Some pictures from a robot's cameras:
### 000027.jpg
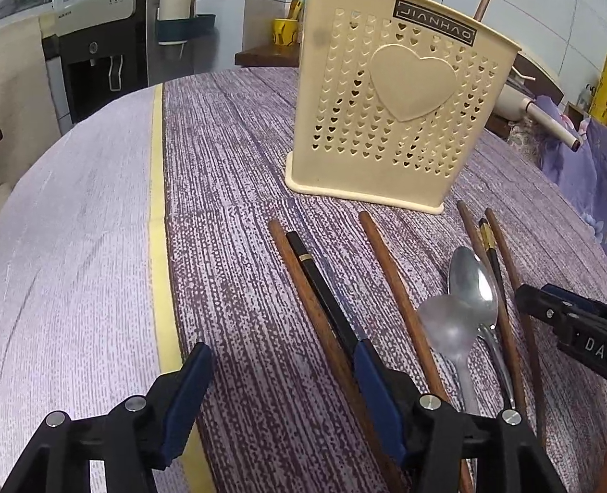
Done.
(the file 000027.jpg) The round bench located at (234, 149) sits 25.0 centimetres from the camera.
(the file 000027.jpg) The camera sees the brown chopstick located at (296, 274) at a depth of 15.8 centimetres.
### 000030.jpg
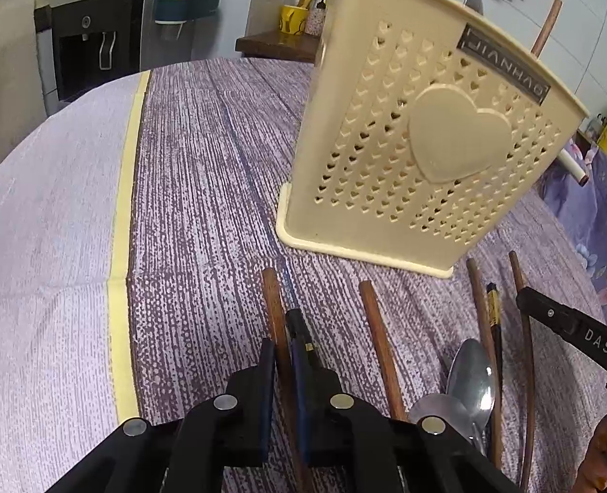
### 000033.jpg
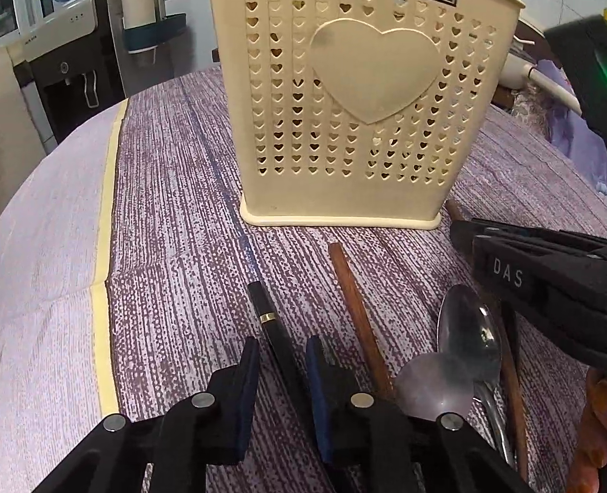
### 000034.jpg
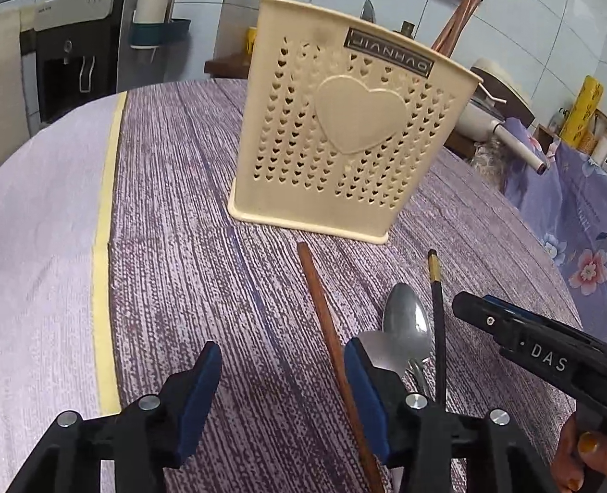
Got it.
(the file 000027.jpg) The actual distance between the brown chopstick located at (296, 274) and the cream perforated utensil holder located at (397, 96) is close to 12.4 centimetres.
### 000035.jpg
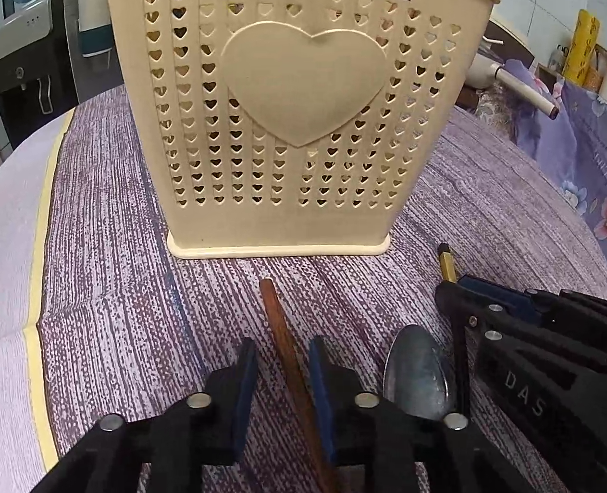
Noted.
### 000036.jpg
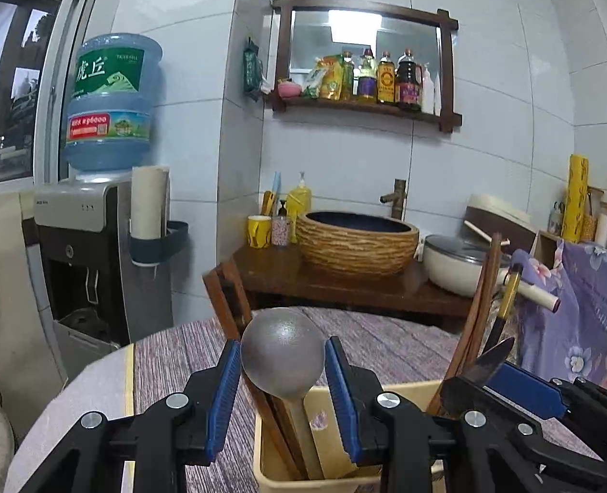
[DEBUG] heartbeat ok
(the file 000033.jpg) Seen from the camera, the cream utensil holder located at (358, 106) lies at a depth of 12.2 centimetres.
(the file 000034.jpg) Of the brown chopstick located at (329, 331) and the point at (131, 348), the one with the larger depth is the brown chopstick located at (329, 331).
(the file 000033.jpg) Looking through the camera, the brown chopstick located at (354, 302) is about 14.2 centimetres away.
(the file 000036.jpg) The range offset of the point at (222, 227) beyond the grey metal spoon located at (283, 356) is 74.8 centimetres.
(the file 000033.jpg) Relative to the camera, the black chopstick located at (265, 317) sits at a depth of 13.6 centimetres.
